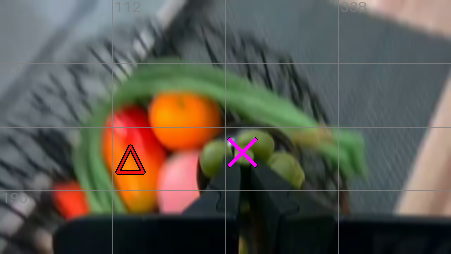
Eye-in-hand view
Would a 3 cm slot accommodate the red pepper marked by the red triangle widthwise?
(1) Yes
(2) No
2
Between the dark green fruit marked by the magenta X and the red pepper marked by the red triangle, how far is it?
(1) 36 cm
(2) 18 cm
2
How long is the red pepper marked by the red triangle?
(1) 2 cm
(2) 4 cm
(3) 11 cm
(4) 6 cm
3
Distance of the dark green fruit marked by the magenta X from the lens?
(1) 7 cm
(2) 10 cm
2
